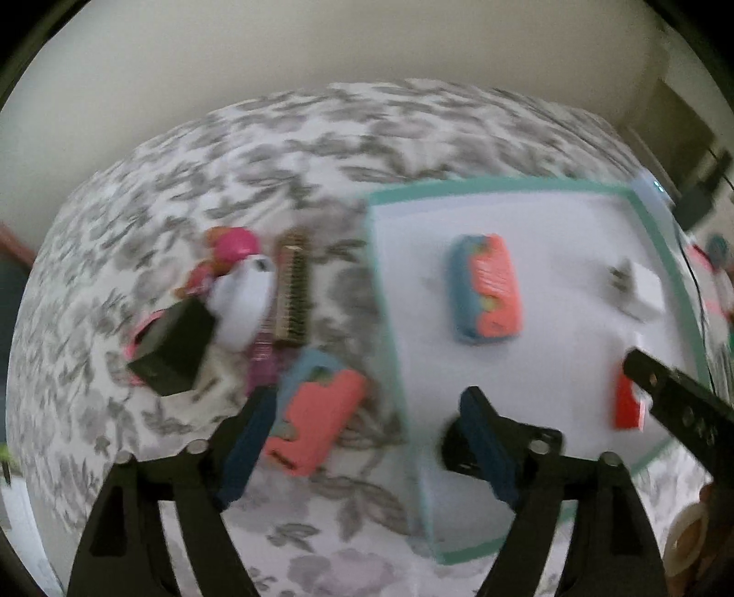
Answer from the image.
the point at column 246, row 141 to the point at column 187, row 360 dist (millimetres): 286
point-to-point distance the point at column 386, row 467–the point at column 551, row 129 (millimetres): 421
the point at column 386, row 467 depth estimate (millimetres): 150
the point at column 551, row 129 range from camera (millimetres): 251
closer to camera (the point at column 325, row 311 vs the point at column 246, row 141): point at column 325, row 311
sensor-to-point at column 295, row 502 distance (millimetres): 145
